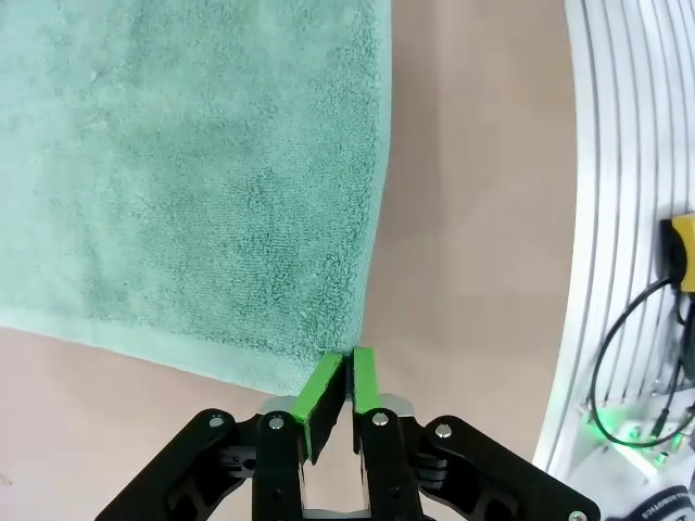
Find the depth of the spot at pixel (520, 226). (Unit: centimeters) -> 20.6 centimetres.
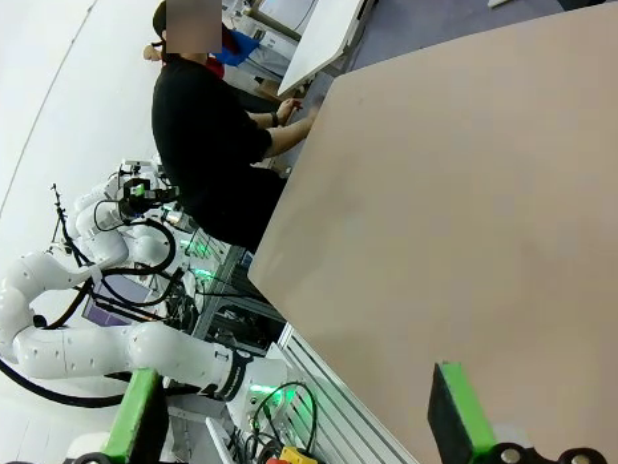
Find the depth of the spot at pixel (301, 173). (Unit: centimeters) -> 121.2 centimetres.
